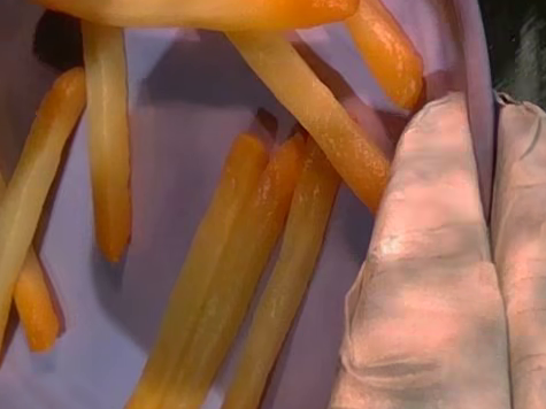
Prompt: Is it the point at 335,177 or the point at 52,68 that's closer to the camera?
Response: The point at 335,177.

